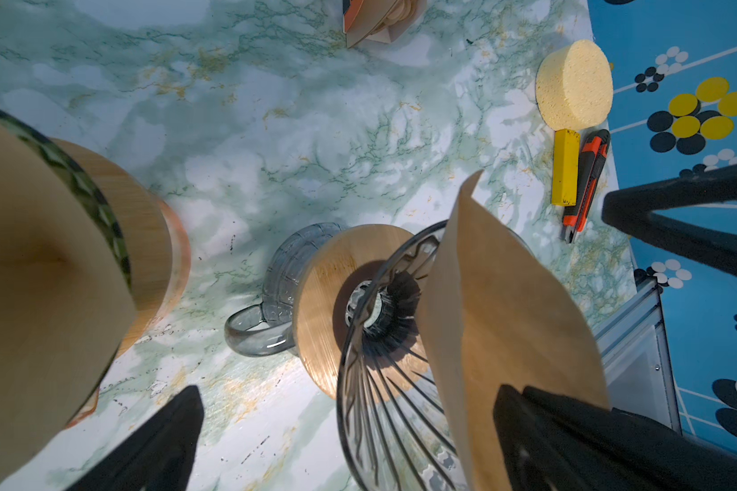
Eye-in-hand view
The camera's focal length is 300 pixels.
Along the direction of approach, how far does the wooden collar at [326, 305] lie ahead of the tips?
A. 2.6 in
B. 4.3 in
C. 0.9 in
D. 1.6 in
A. 2.6 in

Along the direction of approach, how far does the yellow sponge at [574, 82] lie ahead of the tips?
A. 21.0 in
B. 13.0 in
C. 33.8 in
B. 13.0 in

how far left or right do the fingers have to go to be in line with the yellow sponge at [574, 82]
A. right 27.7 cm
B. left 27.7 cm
A. right 27.7 cm

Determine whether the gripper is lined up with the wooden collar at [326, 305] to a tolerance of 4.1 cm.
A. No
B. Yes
B. Yes

